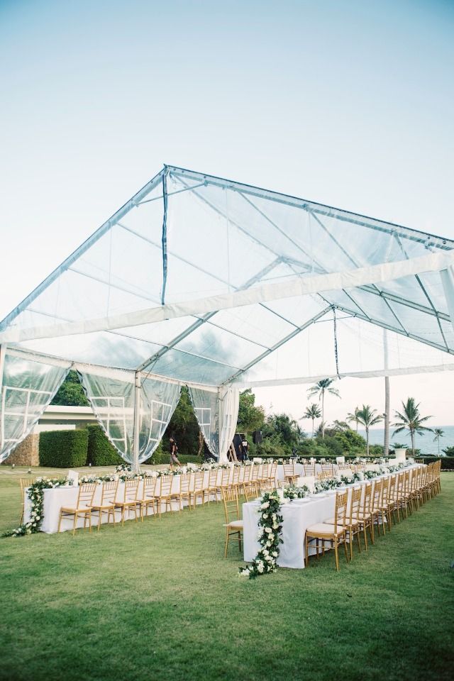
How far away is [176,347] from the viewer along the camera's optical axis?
12.7m

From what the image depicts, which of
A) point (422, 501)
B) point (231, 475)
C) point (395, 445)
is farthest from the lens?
point (395, 445)

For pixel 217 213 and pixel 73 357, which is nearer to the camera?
pixel 217 213

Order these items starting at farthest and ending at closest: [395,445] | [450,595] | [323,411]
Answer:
[323,411] > [395,445] > [450,595]

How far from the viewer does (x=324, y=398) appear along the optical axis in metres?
40.9

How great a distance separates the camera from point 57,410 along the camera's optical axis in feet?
84.7

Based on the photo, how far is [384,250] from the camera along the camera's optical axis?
21.4 ft

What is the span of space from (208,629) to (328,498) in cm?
321

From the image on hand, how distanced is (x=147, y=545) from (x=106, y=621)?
2.87 m

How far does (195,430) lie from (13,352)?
1908 cm

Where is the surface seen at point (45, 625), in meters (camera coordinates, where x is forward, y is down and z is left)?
(3.68, 2.32, 1.48)

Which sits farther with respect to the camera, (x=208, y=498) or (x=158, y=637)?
(x=208, y=498)

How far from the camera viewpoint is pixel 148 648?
3.25 meters

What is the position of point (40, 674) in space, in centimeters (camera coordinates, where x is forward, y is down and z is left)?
(288, 214, 119)

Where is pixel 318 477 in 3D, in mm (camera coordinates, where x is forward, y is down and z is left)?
(11039, 3338, -2246)

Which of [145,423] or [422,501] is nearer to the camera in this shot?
[422,501]

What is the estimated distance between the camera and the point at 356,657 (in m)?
3.06

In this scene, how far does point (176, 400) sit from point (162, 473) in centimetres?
461

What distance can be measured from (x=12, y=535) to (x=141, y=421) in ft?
19.2

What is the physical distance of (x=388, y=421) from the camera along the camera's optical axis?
80.5 ft

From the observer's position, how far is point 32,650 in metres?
3.23

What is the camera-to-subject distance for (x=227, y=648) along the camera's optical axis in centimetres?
322

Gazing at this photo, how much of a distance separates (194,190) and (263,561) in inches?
225
